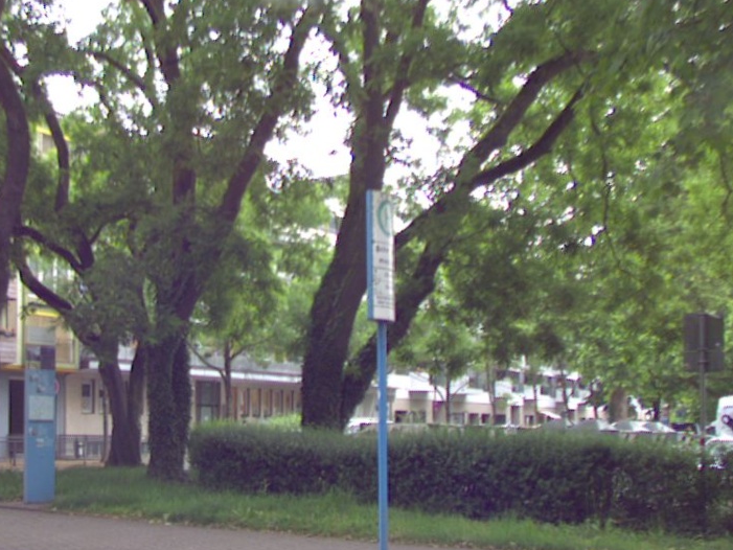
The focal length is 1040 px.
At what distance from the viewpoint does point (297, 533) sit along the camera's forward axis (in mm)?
12728

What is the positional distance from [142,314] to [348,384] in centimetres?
588

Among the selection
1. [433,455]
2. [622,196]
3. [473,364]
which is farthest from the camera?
[622,196]

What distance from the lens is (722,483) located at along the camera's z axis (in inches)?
542

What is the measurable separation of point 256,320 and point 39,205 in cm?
1139

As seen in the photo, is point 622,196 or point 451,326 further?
point 622,196

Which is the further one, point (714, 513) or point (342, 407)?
point (342, 407)

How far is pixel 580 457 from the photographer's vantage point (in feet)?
46.7

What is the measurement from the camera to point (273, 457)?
1631 cm

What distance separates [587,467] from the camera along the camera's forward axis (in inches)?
559

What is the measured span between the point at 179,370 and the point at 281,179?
16.1 ft

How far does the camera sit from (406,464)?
1520 cm

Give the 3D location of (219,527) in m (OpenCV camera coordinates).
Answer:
(-1.90, 3.19, 13.35)

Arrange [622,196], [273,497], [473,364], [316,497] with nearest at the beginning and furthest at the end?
1. [316,497]
2. [273,497]
3. [473,364]
4. [622,196]

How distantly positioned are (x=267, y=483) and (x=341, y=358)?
5584 millimetres

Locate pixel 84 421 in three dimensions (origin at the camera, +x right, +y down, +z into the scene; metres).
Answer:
(-13.98, 7.07, 50.40)

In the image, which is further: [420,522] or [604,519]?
[604,519]

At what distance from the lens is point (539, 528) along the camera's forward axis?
472 inches

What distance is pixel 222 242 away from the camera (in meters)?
17.6

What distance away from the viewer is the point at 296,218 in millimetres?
23626

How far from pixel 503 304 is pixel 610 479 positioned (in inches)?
305

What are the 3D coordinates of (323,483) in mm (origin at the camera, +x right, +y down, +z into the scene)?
(-650, 3107, 15997)

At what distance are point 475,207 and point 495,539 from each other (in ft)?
26.6
